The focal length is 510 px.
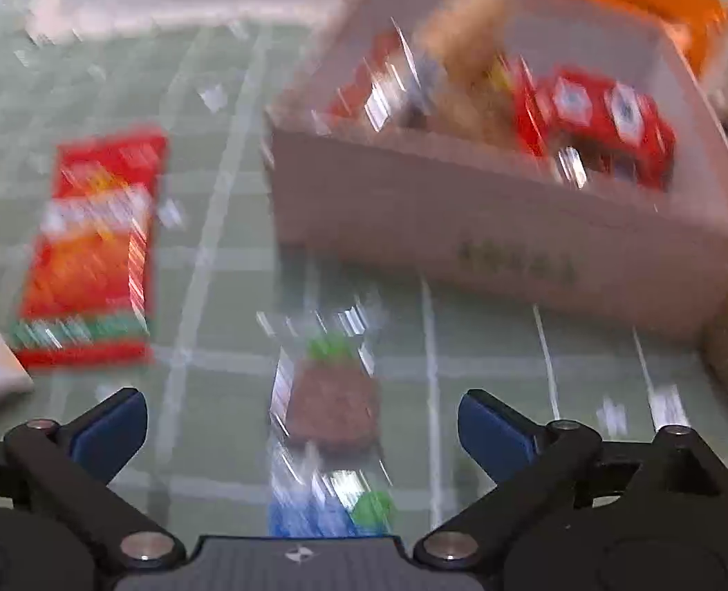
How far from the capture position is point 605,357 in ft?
0.652

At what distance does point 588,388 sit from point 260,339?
0.432 ft

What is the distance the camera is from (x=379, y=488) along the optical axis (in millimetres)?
166

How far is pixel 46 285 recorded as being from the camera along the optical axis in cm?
19.7

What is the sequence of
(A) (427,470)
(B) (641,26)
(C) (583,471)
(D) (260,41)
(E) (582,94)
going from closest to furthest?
(C) (583,471)
(A) (427,470)
(E) (582,94)
(B) (641,26)
(D) (260,41)

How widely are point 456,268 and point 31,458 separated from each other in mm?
168

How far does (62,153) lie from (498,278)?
24.0cm

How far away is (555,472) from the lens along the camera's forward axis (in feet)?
0.261

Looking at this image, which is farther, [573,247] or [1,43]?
[1,43]

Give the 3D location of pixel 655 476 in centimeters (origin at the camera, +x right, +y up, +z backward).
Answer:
(5.2, -3.2, -7.6)

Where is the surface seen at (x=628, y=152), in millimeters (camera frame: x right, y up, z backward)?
(131, 67, -222)

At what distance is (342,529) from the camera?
0.157m

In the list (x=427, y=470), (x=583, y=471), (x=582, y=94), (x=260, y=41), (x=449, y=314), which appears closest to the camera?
(x=583, y=471)

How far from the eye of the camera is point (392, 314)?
207 millimetres

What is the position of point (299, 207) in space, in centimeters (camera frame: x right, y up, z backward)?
(-2.5, 3.5, -20.0)

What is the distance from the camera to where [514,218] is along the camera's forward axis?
0.177m

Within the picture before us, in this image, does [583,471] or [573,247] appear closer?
[583,471]

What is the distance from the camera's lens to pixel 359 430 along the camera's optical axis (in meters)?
0.179

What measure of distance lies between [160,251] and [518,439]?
179 mm

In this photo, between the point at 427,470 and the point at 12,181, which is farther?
the point at 12,181

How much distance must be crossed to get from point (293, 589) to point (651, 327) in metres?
0.206

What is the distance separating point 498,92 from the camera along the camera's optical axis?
25.4 cm

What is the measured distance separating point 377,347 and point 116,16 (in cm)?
38.2
